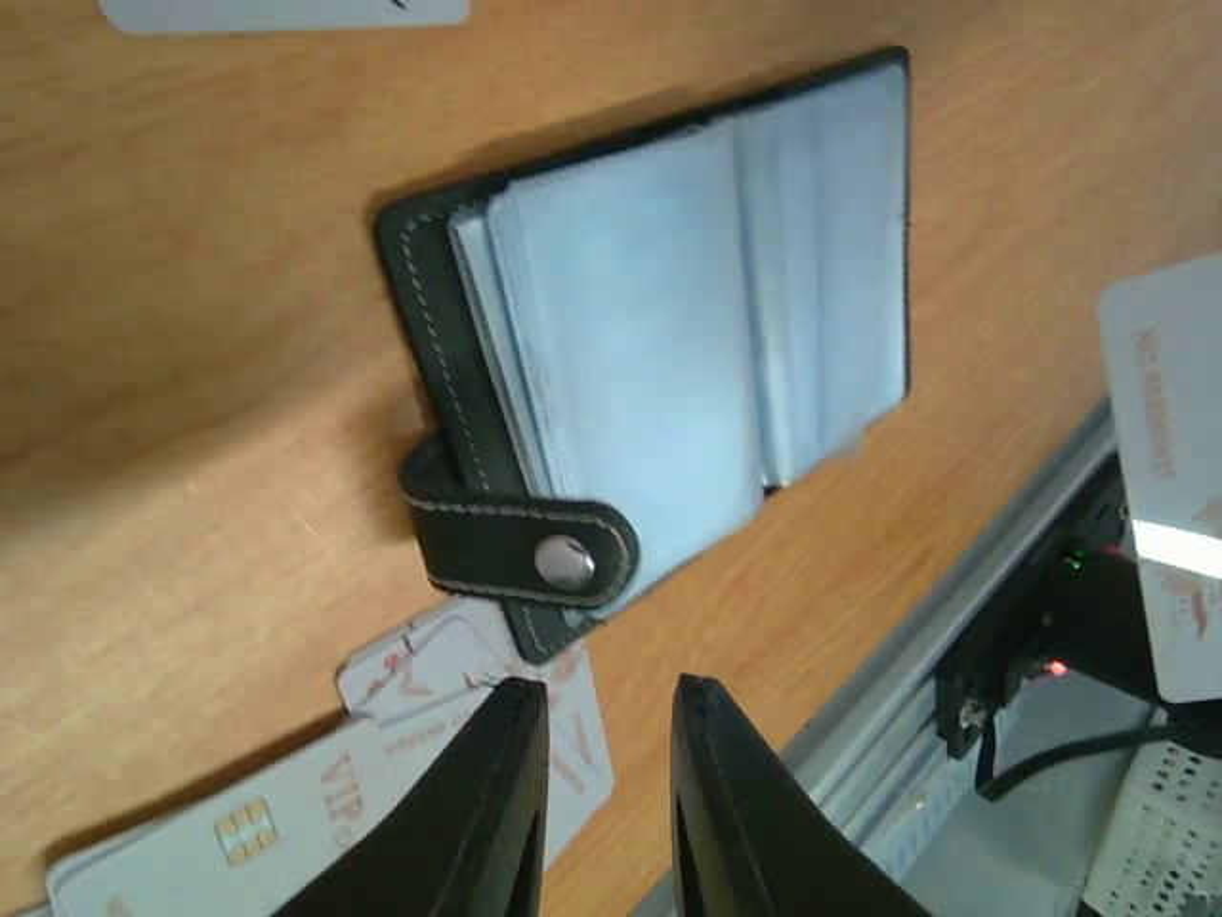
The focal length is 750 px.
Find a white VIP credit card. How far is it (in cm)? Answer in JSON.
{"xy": [1159, 319], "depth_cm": 11.2}
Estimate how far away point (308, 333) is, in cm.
12.2
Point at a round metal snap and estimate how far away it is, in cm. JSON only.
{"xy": [562, 558], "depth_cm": 12.4}
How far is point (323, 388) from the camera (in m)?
0.127
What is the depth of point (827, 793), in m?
0.299
